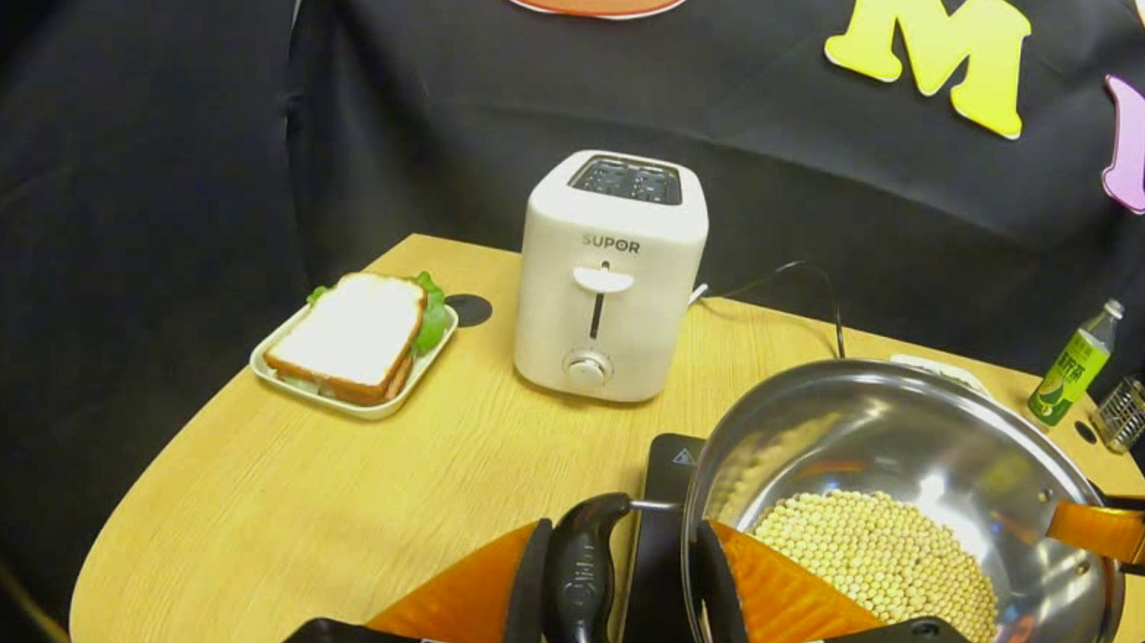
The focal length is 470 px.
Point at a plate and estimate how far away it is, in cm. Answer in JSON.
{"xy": [378, 412], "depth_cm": 25.7}
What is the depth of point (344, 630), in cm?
6.2
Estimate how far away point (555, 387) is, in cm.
32.5
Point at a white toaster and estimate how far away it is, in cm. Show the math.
Location: (618, 202)
Edge pixels: (521, 258), (690, 292)
Apparent span = √((690 − 521)² + (292 − 258)²) = 172 px
Physical span ≈ 10.8 cm
Distance from the camera = focal length × physical span / apparent span = 470 × 10.8 / 172 = 29.5 cm
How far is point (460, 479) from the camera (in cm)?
24.4
